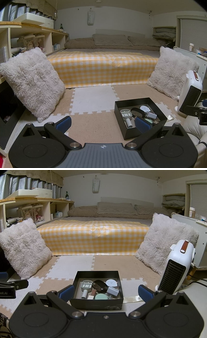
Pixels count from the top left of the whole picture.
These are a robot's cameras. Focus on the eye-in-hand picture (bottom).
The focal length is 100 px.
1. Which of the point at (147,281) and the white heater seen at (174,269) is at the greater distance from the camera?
The point at (147,281)
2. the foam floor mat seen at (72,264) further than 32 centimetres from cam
Yep
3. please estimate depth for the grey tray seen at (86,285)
17.9 inches
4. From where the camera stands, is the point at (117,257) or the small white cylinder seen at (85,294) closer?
The small white cylinder seen at (85,294)
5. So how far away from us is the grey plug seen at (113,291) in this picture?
15.4 inches
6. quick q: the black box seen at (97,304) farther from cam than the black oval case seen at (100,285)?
Nope
